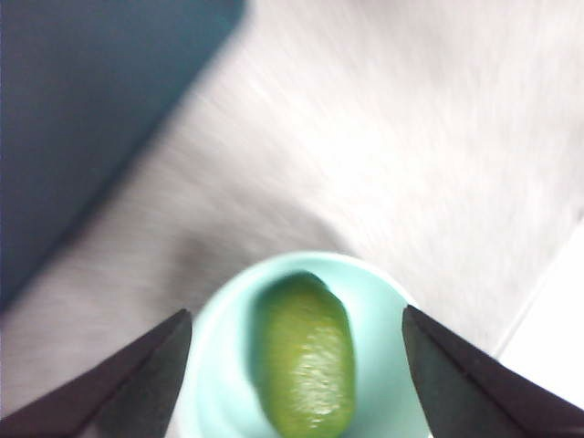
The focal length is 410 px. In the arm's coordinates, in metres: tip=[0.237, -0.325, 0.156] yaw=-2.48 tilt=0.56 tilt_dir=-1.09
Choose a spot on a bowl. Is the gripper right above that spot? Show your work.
Bowl: at (230, 410)
Spot straight below the gripper: (281, 310)
Error right in the picture ≈ -0.025 m
Error up in the picture ≈ -0.055 m
Picture right, in the arm's axes = (cos(yaw), sin(yaw)) = (cos(-2.48), sin(-2.48)) = (-0.789, -0.614)
Picture up, in the arm's axes = (-sin(yaw), cos(yaw)) = (0.614, -0.789)
Move = error right × picture right + error up × picture up = -0.025 × (-0.789, -0.614) + (-0.055) × (0.614, -0.789) = (-0.014, 0.059) m
Target = tip + move = (0.237, -0.325) + (-0.014, 0.059) = (0.223, -0.266) m
Distance to move = √((-0.014)² + 0.059²) = 0.061 m
Lined up (within 0.02 m)? 0.061 ≥ 0.02, so no
